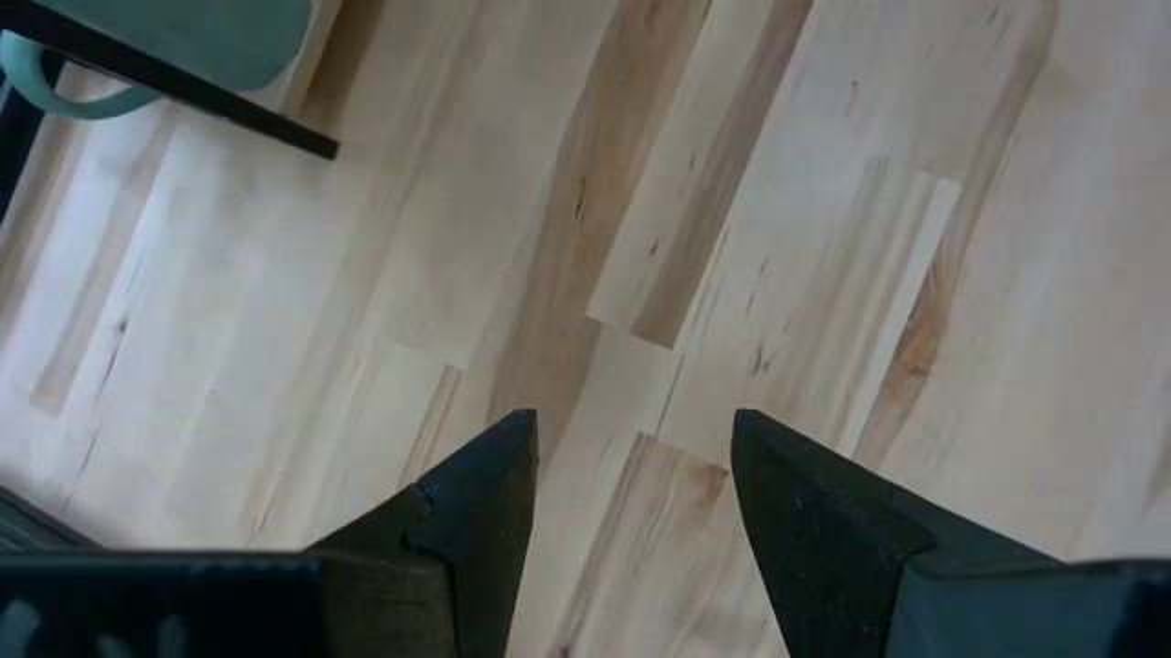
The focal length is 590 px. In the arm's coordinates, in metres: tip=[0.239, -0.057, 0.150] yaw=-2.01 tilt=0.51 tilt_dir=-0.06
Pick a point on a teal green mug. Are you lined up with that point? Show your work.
Teal green mug: pixel (229, 39)
Going straight down, the gripper lands at: (685, 419)
Error right in the image: about -0.177 m
Error up in the image: about 0.155 m
Image right, in the arm's axes = (cos(yaw), sin(yaw)) = (cos(-2.01), sin(-2.01)) = (-0.425, -0.905)
Image up, in the arm's axes = (-sin(yaw), cos(yaw)) = (0.905, -0.425)
Move = error right * image right + error up * image up = -0.177 * (-0.425, -0.905) + 0.155 * (0.905, -0.425) = (0.216, 0.094) m
New position = tip + move = (0.239, -0.057) + (0.216, 0.094) = (0.455, 0.037) m
Distance to move = sqrt(0.216^2 + 0.094^2) = 0.236 m
Lined up (within 0.02 m)? 0.236 >= 0.02, so no
